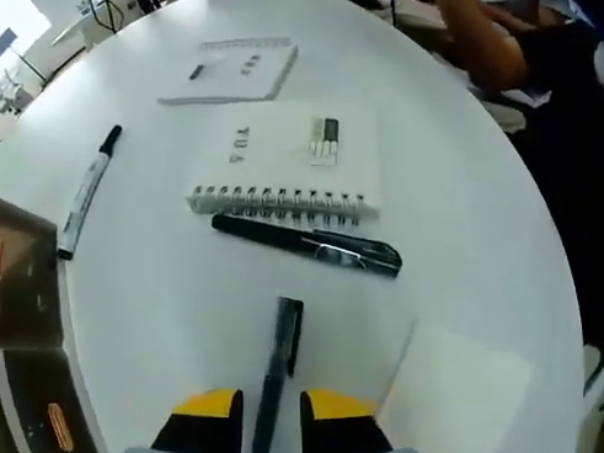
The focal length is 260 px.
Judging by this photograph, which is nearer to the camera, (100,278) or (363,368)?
(363,368)

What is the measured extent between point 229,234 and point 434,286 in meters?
0.118

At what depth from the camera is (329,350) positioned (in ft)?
0.388

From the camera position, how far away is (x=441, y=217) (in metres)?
0.140

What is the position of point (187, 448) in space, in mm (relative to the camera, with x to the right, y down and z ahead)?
(-33, 65, 50)

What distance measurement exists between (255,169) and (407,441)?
0.573ft

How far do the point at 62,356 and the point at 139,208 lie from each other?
12.6 cm

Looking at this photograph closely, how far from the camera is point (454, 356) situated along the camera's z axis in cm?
11.2

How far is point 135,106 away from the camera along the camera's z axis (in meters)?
0.198

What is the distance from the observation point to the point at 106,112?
0.204m

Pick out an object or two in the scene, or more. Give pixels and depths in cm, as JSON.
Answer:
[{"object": "thicker black pen", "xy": [305, 241], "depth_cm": 13.2}, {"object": "spiral notebook", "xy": [292, 163], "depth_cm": 14.5}, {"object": "notepad", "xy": [230, 69], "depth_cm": 18.8}, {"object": "white sheet", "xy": [464, 385], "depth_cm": 10.4}, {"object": "marker", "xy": [87, 192], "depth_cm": 15.8}, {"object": "slim black pen", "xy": [278, 347], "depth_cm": 11.8}]

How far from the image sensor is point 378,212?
0.451 ft

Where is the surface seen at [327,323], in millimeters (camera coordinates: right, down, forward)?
(14, 48, 123)

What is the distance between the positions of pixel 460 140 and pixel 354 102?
3.27 inches

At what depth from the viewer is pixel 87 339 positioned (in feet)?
0.402

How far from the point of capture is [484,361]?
4.28 inches

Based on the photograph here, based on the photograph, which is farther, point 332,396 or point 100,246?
point 100,246

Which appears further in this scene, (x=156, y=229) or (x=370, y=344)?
(x=156, y=229)
